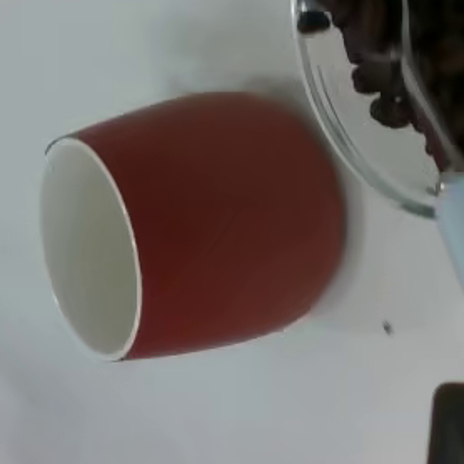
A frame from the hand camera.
The red cup is approximately 11 centimetres in width.
